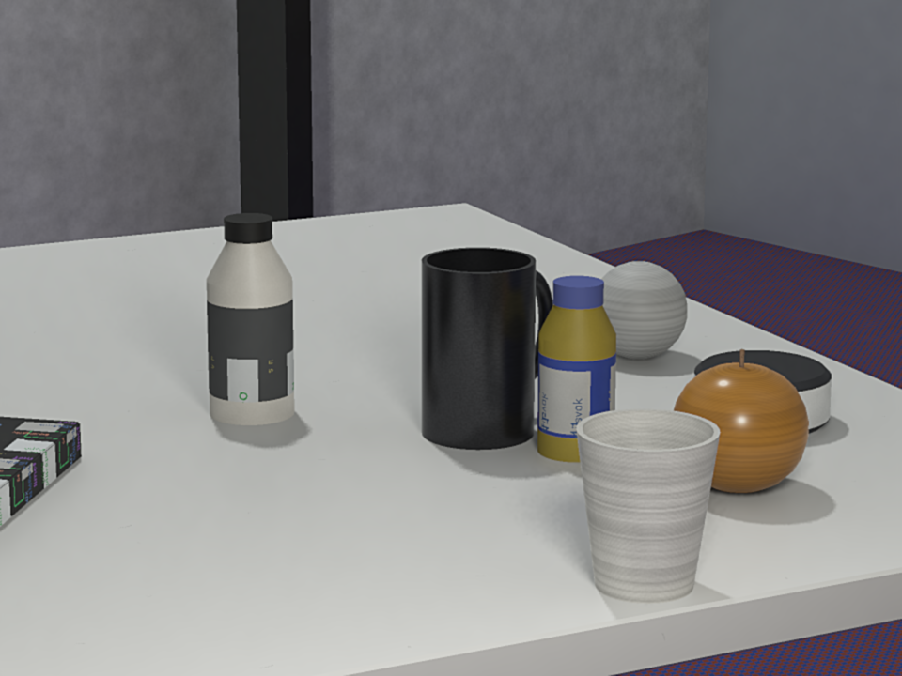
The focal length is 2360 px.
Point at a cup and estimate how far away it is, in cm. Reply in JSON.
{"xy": [646, 499], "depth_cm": 115.9}
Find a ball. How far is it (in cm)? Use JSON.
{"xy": [644, 308], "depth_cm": 158.0}
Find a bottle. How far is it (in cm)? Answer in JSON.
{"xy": [250, 327], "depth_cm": 145.3}
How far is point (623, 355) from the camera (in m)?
1.607
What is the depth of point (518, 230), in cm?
200.9
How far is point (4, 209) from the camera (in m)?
4.339
